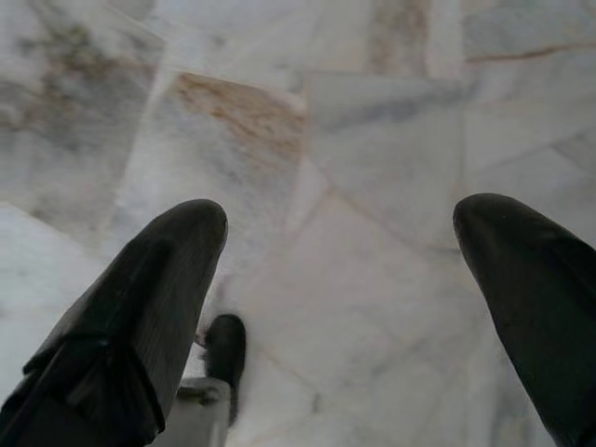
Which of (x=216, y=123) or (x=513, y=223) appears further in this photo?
(x=216, y=123)

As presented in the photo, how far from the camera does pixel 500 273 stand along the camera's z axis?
8.2cm

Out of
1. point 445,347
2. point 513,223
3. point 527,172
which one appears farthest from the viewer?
point 527,172

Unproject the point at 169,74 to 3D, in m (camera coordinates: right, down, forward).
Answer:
(-0.250, -0.281, 0.723)

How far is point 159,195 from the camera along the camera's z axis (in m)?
0.69

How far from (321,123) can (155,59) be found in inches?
13.61

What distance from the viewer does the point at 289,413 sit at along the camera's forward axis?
65.2 cm

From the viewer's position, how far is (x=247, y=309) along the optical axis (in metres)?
0.67

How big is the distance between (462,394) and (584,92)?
730 mm

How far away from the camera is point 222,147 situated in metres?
0.71

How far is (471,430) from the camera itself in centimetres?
66.3

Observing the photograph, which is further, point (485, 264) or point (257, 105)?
point (257, 105)

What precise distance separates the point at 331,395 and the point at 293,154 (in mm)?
441

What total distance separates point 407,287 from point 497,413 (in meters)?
0.27

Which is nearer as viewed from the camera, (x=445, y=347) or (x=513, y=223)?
(x=513, y=223)

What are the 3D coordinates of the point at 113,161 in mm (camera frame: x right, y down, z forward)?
(-344, -109, 695)

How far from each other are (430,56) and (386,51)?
0.11 meters

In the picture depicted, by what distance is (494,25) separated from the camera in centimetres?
84.8

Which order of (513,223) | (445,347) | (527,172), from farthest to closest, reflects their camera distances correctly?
(527,172) → (445,347) → (513,223)

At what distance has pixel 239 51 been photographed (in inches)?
29.10

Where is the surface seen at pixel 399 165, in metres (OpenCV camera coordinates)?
(0.195, -0.107, 0.729)

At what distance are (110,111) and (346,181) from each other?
0.47 metres

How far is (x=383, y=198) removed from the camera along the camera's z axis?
71.1cm
